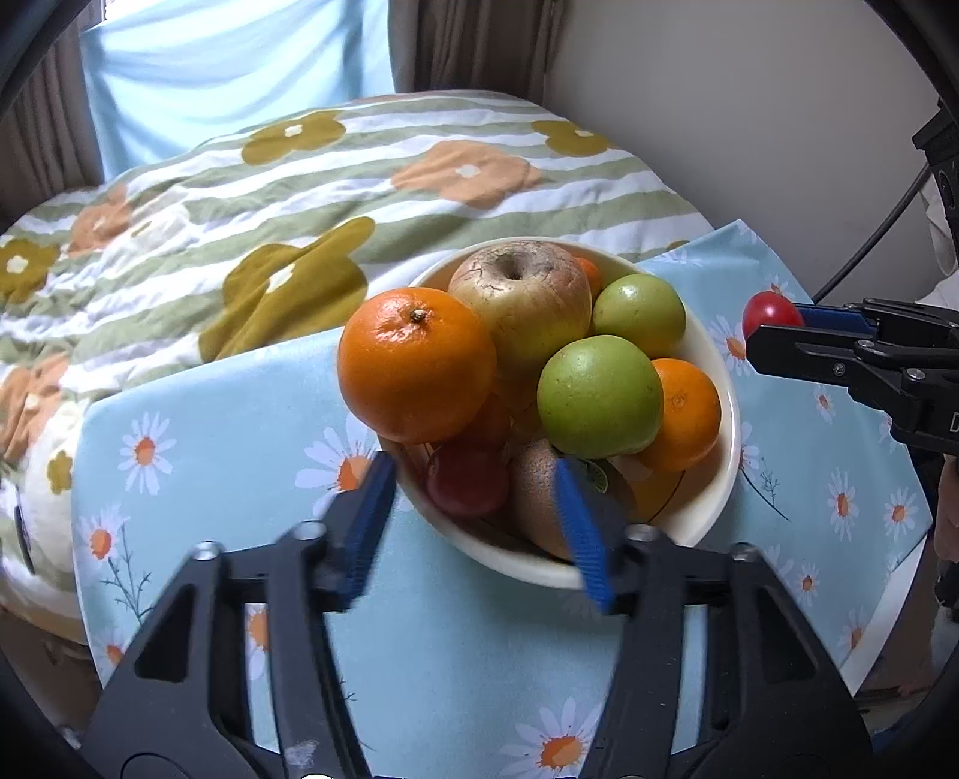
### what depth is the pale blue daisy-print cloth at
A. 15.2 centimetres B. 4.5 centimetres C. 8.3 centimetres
A. 15.2 centimetres

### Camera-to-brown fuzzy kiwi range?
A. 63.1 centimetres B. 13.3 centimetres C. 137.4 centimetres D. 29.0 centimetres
B. 13.3 centimetres

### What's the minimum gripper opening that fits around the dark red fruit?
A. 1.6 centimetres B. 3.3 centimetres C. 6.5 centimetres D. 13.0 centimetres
B. 3.3 centimetres

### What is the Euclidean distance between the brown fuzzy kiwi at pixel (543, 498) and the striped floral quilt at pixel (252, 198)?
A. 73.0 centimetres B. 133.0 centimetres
A. 73.0 centimetres

